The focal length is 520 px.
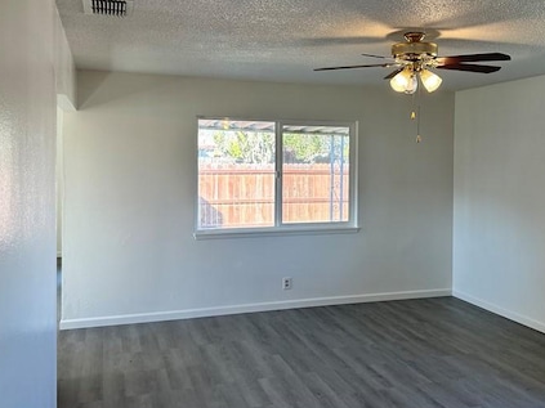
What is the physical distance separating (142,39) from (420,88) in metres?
3.19

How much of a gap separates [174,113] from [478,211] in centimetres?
338

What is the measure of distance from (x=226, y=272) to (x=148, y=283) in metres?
0.75

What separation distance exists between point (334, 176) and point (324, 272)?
1045 millimetres

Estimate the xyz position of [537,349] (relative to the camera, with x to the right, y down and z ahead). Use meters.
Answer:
(2.23, 1.22, 4.31)

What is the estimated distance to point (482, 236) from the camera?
555cm

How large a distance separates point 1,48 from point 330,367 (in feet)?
10.9

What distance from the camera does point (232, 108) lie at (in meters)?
5.30

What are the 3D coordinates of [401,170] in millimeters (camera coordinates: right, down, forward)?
(1472, -383, 5857)

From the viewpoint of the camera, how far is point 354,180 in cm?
571

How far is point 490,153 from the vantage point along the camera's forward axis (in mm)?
5368

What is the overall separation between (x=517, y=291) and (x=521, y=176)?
3.71 feet

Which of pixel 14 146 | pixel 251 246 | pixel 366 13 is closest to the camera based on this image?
pixel 14 146

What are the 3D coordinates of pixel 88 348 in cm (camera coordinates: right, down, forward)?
(-151, 119, 454)

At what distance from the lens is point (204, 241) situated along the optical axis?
5.33 meters

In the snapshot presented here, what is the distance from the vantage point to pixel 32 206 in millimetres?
1943

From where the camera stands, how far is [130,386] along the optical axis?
12.4 feet

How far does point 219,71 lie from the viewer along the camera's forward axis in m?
4.79

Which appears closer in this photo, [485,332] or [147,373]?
[147,373]

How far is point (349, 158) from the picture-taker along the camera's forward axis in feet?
18.7

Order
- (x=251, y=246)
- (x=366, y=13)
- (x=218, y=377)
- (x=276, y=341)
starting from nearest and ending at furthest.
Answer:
(x=366, y=13)
(x=218, y=377)
(x=276, y=341)
(x=251, y=246)

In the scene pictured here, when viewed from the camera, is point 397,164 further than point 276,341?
Yes

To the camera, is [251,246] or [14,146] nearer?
[14,146]
